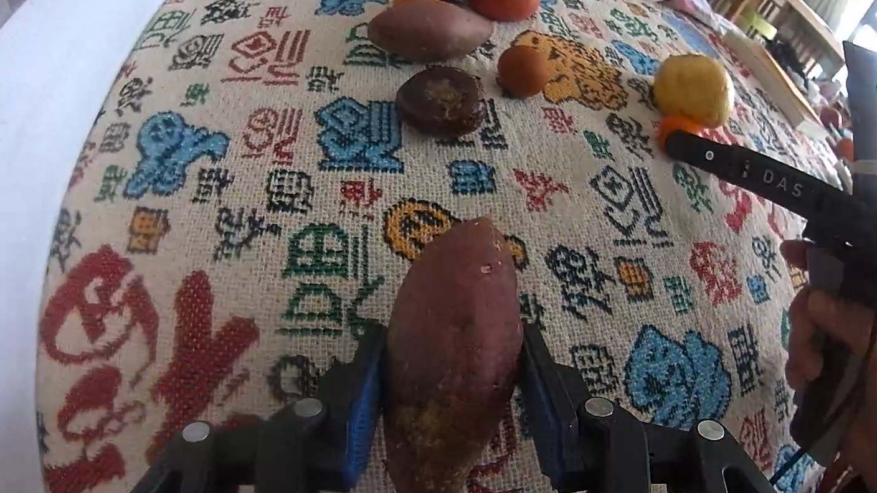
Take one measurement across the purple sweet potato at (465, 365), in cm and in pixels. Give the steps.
Real size ≈ 3.6 cm
Endpoints: (387, 361), (516, 369)
Apparent size = √((516 - 387)² + (369 - 361)²) = 129 px
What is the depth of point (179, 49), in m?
0.19
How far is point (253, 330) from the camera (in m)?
0.13
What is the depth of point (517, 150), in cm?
19.7
